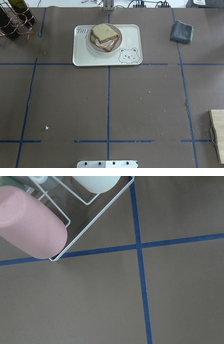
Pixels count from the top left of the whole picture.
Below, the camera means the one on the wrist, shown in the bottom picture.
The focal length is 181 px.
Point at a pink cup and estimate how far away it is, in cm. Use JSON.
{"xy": [26, 222], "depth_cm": 21.9}
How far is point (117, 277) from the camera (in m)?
0.361
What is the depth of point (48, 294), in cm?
37.0
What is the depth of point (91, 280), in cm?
36.4
